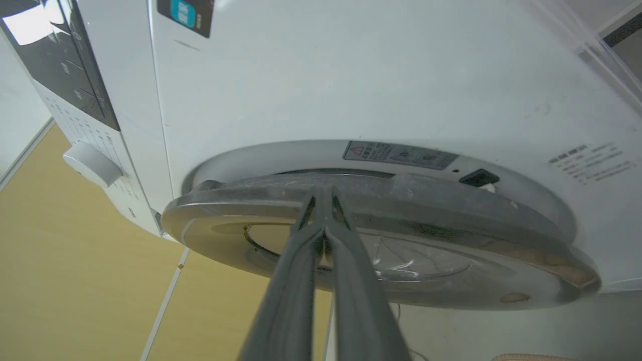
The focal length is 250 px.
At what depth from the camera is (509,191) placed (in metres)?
0.175

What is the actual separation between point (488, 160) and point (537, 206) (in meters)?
0.071

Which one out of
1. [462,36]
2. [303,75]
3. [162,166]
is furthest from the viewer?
[162,166]

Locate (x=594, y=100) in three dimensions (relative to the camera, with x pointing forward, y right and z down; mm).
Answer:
(112, 132, -37)

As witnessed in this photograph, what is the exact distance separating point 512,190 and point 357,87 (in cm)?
13.9

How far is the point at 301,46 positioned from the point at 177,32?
0.070 m

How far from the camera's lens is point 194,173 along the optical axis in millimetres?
244

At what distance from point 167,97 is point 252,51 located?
3.31 inches

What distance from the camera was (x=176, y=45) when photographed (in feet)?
0.442

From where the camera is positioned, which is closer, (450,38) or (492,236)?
(450,38)

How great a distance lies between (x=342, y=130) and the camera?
0.503 ft

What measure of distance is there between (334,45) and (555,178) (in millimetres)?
166

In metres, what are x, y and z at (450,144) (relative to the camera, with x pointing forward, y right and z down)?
(0.147, 0.078, -0.020)

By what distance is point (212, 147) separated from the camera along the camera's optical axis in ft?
0.658

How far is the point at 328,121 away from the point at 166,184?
230mm

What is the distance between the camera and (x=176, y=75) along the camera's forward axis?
152mm

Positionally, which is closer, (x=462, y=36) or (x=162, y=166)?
(x=462, y=36)

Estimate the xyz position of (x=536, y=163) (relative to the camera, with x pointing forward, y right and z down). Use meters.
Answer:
(0.149, 0.134, -0.009)

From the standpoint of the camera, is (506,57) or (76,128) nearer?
(506,57)

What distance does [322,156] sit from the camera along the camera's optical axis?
0.176m

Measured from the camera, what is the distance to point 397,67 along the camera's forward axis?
0.114 m

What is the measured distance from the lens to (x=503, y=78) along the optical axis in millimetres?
110

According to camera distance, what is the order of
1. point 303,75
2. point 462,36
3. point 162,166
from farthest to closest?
point 162,166
point 303,75
point 462,36
